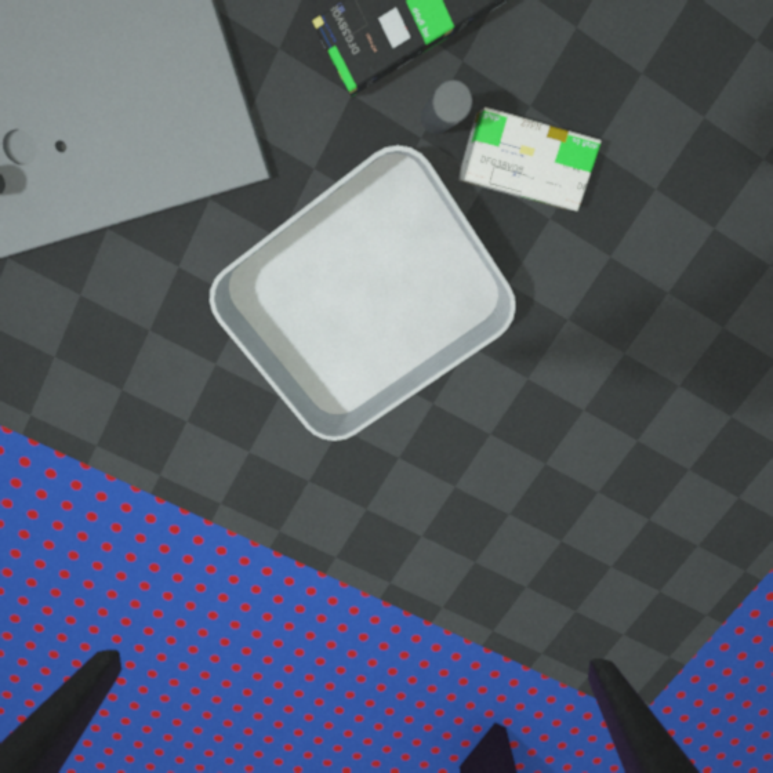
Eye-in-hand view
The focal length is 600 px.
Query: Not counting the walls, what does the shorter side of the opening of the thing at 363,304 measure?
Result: 10.7 centimetres.
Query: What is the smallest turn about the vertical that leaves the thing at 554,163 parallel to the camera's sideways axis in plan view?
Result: 14 deg.
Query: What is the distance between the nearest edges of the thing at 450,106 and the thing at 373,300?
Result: 1.4 centimetres.
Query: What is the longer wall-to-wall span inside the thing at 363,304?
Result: 12.9 centimetres.
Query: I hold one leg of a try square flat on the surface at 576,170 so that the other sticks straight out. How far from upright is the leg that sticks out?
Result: 0 deg.
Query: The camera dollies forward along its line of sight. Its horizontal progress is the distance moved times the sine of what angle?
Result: 19 deg.
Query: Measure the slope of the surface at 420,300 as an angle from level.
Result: 0 deg.
